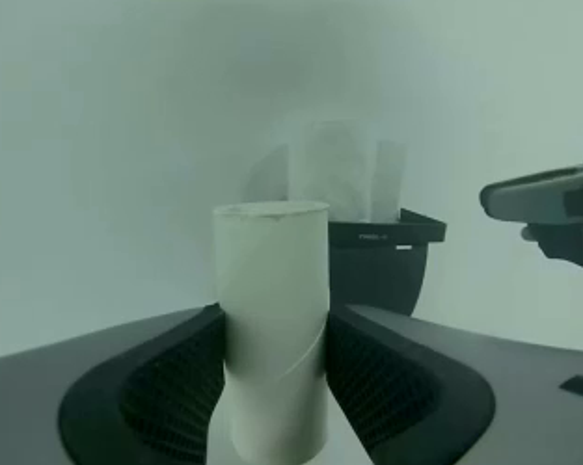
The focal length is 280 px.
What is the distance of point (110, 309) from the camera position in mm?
333

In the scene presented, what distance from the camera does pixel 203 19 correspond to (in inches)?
10.62

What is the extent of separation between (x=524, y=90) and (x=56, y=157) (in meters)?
0.729

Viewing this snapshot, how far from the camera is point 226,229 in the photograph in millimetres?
87

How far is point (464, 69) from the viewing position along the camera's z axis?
34.7 centimetres

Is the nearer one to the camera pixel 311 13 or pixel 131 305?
pixel 311 13

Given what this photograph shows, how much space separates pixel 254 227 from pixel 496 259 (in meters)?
0.517

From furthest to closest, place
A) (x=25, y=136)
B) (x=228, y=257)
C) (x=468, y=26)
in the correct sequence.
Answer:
(x=468, y=26) > (x=25, y=136) > (x=228, y=257)

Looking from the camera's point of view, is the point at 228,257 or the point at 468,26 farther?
the point at 468,26

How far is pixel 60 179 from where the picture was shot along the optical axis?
27.9 centimetres

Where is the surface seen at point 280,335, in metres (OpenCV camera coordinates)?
(-0.003, 0.033, 0.090)

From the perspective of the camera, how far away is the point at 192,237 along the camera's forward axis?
1.092 feet

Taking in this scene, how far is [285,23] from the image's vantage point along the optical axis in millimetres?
290

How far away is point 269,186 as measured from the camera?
0.335m

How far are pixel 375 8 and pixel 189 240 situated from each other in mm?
401

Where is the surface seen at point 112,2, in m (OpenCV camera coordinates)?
(-0.225, -0.281, 0.237)

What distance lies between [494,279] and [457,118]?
0.293m

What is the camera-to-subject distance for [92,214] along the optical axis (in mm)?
299

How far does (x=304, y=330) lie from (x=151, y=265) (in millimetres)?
298

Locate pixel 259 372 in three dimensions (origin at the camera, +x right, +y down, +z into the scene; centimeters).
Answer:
(-1.0, 5.0, 9.6)

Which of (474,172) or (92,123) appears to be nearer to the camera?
(92,123)

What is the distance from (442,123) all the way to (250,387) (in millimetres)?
409

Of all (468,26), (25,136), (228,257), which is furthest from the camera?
(468,26)
